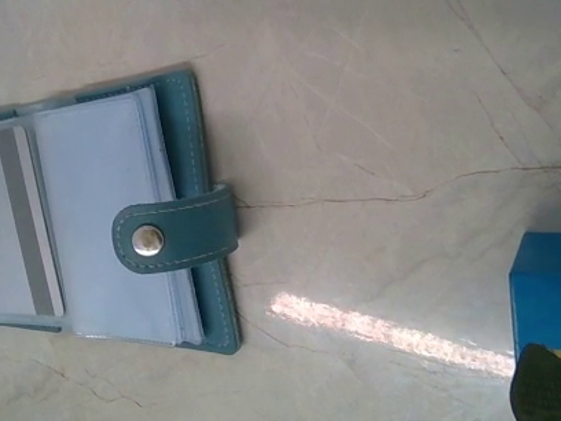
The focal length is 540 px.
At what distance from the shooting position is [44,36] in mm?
214

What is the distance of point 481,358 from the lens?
0.525ft

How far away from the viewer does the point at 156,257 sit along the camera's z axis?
163mm

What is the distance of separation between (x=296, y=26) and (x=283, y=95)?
21 millimetres

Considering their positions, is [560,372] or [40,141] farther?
[40,141]

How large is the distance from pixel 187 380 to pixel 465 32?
0.540 ft

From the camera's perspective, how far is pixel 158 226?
0.16 meters

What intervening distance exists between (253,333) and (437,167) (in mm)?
90

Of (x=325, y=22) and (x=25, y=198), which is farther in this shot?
(x=25, y=198)

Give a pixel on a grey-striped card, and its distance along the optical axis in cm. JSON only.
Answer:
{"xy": [10, 216], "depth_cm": 23.7}

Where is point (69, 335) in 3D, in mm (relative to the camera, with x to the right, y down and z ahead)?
(-100, 59, 253)

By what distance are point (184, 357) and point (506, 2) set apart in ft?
0.55

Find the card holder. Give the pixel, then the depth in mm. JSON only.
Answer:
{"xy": [92, 226], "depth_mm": 212}

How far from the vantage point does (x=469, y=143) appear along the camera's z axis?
0.15 meters

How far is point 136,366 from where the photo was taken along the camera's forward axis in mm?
234

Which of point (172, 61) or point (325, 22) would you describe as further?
point (172, 61)

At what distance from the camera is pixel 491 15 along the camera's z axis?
13.6 centimetres

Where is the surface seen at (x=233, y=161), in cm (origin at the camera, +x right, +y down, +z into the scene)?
(-1.6, -1.7, 18.4)

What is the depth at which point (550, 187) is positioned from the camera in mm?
140
